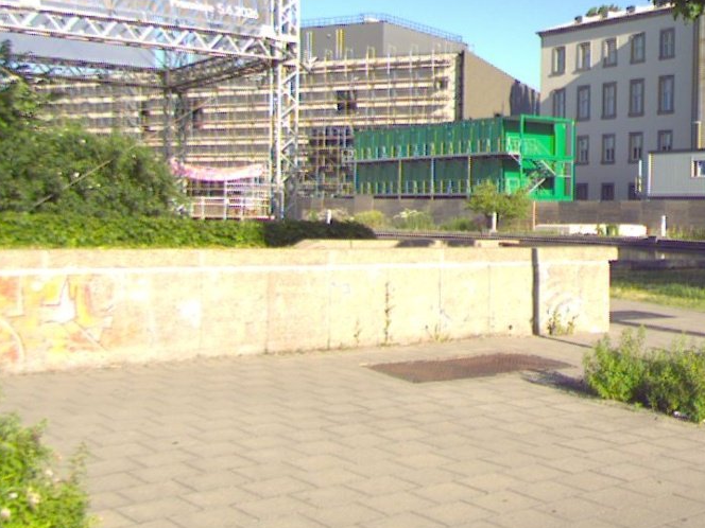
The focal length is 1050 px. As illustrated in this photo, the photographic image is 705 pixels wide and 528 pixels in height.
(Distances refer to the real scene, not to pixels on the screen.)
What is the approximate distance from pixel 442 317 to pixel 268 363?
2.22 meters

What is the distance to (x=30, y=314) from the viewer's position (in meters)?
9.01

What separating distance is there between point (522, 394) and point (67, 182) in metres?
10.1

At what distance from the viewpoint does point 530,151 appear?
73864mm

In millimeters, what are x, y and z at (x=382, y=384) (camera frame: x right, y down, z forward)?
(258, 882, 8199)

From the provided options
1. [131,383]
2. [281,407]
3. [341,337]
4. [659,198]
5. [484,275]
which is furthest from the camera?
[659,198]

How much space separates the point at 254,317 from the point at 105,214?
222 inches

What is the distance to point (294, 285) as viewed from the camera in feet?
32.9

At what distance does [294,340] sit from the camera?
10034 millimetres

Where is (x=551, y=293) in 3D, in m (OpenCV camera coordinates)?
(2.17, 0.31, 11.43)

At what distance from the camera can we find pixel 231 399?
7.71m

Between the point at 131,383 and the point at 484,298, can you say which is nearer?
the point at 131,383

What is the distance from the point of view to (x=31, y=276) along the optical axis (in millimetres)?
8961

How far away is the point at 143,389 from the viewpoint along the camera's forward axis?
8.02 meters

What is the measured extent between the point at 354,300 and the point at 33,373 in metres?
2.85

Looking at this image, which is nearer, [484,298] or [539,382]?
[539,382]

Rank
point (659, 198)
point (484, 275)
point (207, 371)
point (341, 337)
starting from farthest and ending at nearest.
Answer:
point (659, 198), point (484, 275), point (341, 337), point (207, 371)

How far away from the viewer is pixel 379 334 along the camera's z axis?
1045 cm

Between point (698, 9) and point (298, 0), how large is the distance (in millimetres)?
9919

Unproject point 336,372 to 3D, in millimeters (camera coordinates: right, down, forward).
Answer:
(-98, 843, 8805)

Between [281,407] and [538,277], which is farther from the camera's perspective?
[538,277]

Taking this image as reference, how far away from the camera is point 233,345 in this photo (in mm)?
9765

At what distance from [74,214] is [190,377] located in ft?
22.1
